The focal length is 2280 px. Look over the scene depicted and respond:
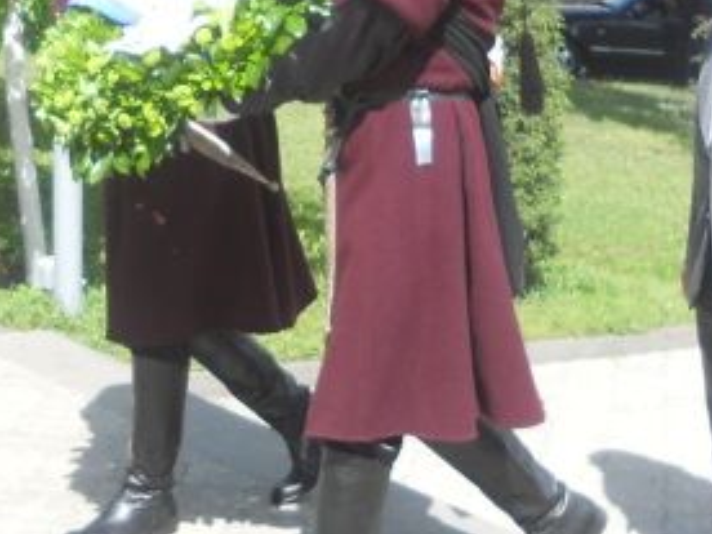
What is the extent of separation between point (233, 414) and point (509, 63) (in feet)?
11.1

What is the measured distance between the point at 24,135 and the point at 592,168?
653 centimetres

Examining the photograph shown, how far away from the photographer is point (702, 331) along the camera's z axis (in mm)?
5668

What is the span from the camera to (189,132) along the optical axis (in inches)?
202

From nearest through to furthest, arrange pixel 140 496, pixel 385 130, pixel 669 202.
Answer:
pixel 385 130 → pixel 140 496 → pixel 669 202

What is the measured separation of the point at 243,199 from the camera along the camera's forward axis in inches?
229

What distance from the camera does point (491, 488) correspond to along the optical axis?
17.8 ft

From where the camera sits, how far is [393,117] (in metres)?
4.90

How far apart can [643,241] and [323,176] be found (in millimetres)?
6826

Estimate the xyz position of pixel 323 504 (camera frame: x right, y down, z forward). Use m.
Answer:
(-0.07, 0.53, 5.06)

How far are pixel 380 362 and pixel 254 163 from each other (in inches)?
37.4

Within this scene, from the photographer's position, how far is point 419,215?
4919 mm

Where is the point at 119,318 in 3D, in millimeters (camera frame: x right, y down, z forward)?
(-601, 131, 5804)

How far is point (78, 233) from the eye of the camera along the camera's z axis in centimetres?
904

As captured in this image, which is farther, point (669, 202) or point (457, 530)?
point (669, 202)

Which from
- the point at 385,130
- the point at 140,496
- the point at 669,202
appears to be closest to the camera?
the point at 385,130

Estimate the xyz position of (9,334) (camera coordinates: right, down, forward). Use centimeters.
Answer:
(-130, 25, 851)

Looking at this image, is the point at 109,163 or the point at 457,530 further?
the point at 457,530

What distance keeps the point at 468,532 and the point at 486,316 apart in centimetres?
129

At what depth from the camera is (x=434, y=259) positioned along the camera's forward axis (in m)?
4.95

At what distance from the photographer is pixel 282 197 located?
19.7ft

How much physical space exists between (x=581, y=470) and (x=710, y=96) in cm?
193
